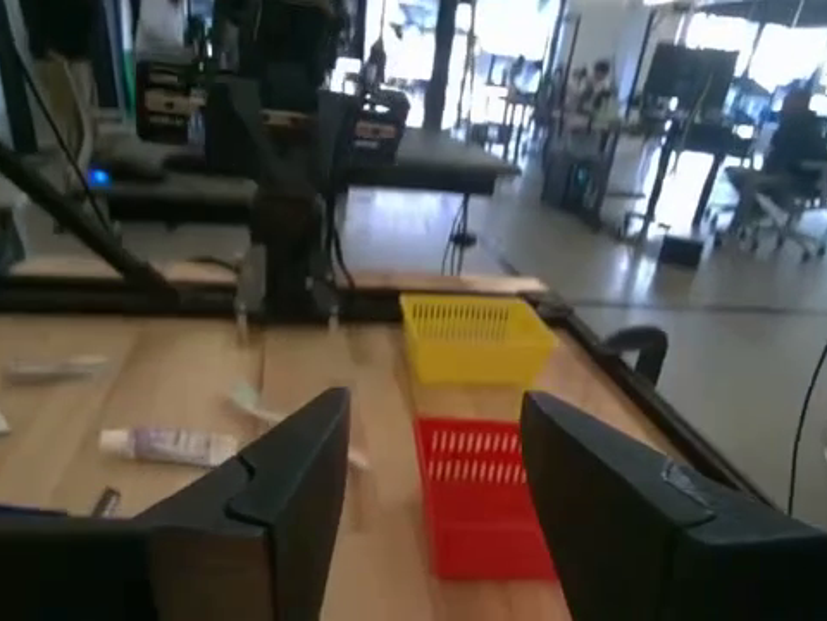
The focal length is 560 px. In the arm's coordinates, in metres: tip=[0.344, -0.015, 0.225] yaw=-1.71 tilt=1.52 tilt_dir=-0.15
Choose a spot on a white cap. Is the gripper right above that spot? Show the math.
White cap: at (112, 437)
Where the gripper would land: below the image
Error right in the image ≈ -0.203 m
Error up in the image ≈ 0.260 m
Image right, in the arm's axes = (cos(yaw), sin(yaw)) = (cos(-1.71), sin(-1.71)) = (-0.139, -0.990)
Image up, in the arm's axes = (-sin(yaw), cos(yaw)) = (0.990, -0.139)
Move = error right × image right + error up × image up = -0.203 × (-0.139, -0.990) + 0.260 × (0.990, -0.139) = (0.286, 0.165) m
Target = tip + move = (0.344, -0.015) + (0.286, 0.165) = (0.630, 0.150) m
Distance to move = √(0.286² + 0.165²) = 0.330 m
Lined up (within 0.02 m)? 0.330 ≥ 0.02, so no
